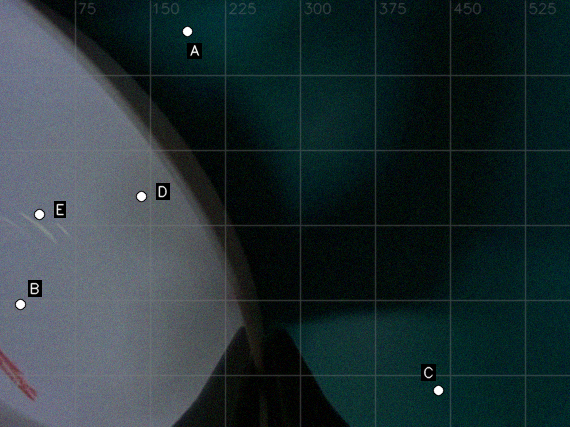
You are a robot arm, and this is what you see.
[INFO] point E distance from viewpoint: 107 millimetres.
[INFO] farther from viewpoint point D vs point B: Point B.
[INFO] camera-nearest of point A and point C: Point A.
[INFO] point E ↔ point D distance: 36 millimetres.
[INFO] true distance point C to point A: 112 millimetres.
